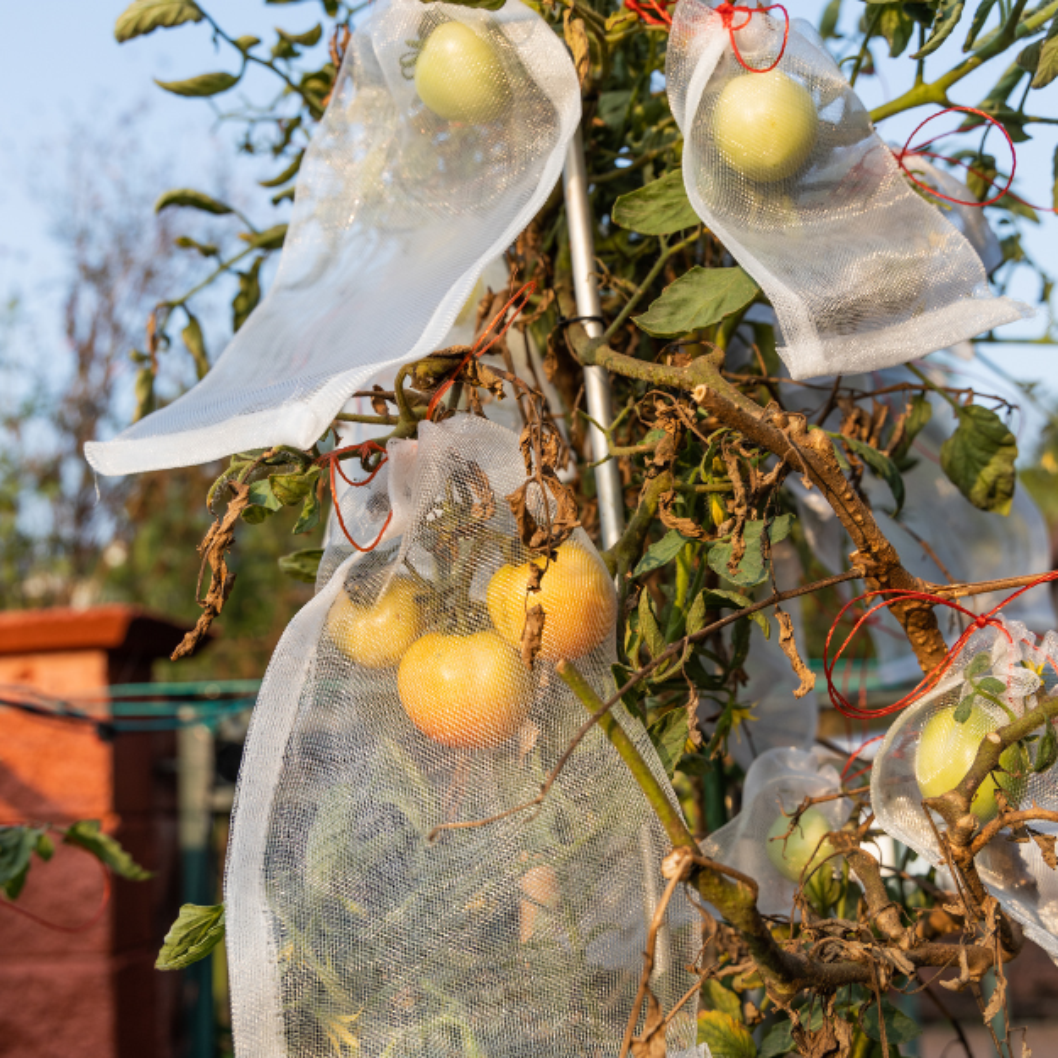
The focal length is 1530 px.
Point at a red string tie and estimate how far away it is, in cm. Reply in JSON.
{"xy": [356, 484], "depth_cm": 82.2}
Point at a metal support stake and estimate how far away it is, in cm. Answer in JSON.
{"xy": [596, 440], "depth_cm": 88.6}
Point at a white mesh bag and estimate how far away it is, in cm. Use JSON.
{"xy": [772, 823], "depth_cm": 92.2}
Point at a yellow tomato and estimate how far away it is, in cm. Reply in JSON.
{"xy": [464, 689], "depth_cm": 75.2}
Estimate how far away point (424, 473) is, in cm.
78.7
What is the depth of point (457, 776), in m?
0.762
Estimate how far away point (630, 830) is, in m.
0.768
